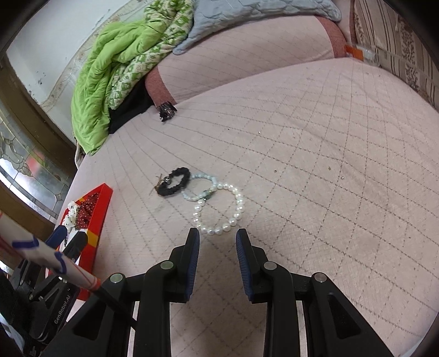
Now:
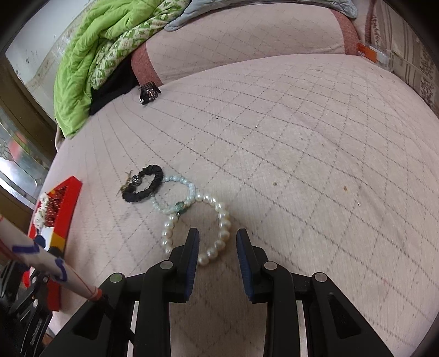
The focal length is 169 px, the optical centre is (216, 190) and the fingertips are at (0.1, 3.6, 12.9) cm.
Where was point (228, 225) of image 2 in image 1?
[243, 202]
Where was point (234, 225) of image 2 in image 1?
[247, 201]
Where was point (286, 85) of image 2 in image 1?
[282, 96]
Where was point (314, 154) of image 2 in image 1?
[304, 147]
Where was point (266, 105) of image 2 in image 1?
[266, 115]
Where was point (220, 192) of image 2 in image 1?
[236, 181]
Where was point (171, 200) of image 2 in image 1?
[198, 191]
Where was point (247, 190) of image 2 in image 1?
[255, 177]
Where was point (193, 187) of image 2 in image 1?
[215, 180]
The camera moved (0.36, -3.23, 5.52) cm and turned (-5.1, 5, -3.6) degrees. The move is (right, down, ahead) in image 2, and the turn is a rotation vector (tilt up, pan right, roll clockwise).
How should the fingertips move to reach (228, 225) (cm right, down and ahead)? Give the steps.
Same point in image 1: (243, 202)
Lens distortion: small
With the camera's turn undone = (243, 202) rotated by (5.1, -5, 3.6) degrees = (228, 188)
Shift in y = 188 - 225 = -37 px
Pixels from centre = 188 - 190 = -2 px
Depth = (focal length * move down - pixels from centre * move ahead) / shift = (169 * (-3.23) - (-2) * 5.52) / (-37) = (-545.87 - (-11.04)) / (-37) = -534.83 / (-37) = 14.5 cm
Right of the camera = (x - centre x) * depth / focal length = (228 - 216) * 14.5 / 169 = 1.0 cm
Down from the camera = (y - centre y) * depth / focal length = (225 - 190) * 14.5 / 169 = 3.0 cm
Offset = (right, down, depth) - fingertips = (1.0, 3.0, 14.5) - (0.1, 3.6, 12.9) = (0.9, -0.6, 1.6) cm
Between the fingers? no
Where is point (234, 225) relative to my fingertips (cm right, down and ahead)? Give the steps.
Same point in image 1: (247, 201)
Lens distortion: small
With the camera's turn undone = (247, 201) rotated by (5.1, -5, 3.6) degrees = (232, 187)
Shift in y = 187 - 225 = -38 px
Pixels from centre = 187 - 190 = -3 px
Depth = (focal length * move down - pixels from centre * move ahead) / shift = (169 * (-3.23) - (-3) * 5.52) / (-38) = (-545.87 - (-16.56)) / (-38) = -529.31 / (-38) = 13.9 cm
Right of the camera = (x - centre x) * depth / focal length = (234 - 216) * 13.9 / 169 = 1.5 cm
Down from the camera = (y - centre y) * depth / focal length = (225 - 190) * 13.9 / 169 = 2.9 cm
Offset = (right, down, depth) - fingertips = (1.5, 2.9, 13.9) - (0.1, 3.6, 12.9) = (1.4, -0.7, 1.0) cm
Between the fingers? maybe
